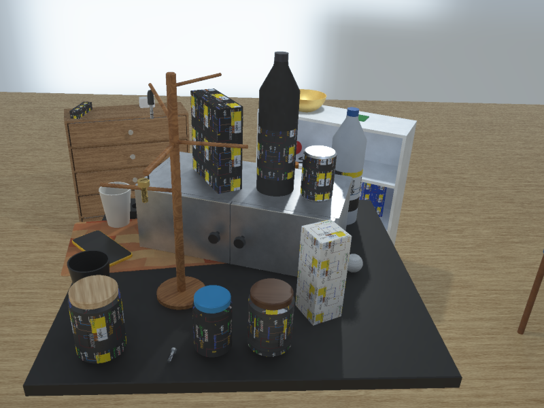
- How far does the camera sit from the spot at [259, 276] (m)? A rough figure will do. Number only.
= 1.15
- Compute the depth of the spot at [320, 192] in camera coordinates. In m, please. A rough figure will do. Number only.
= 1.12
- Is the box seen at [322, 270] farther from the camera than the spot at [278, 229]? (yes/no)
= No.
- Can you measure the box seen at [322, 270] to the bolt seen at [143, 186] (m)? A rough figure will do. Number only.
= 0.37
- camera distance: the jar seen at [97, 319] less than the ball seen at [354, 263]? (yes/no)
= Yes.
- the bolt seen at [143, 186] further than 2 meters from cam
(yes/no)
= No.
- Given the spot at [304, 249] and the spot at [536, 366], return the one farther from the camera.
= spot at [536, 366]
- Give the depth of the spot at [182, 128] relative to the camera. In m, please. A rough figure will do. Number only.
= 2.82
